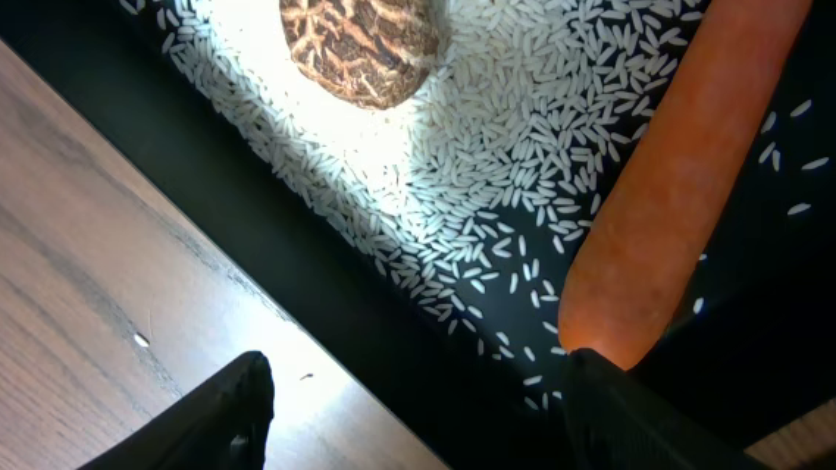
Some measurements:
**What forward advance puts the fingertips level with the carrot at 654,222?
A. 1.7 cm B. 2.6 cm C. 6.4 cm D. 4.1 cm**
D.

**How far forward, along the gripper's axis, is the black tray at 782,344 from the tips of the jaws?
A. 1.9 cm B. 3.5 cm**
B.

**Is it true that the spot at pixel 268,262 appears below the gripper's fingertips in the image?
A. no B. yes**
A.

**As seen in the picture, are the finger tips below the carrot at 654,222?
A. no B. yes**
B.

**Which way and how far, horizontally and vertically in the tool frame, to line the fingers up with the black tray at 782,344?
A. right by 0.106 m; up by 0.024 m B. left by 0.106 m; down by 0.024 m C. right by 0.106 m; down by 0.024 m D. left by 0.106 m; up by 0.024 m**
C.

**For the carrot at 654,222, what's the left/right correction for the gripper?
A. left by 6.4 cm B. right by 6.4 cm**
B.

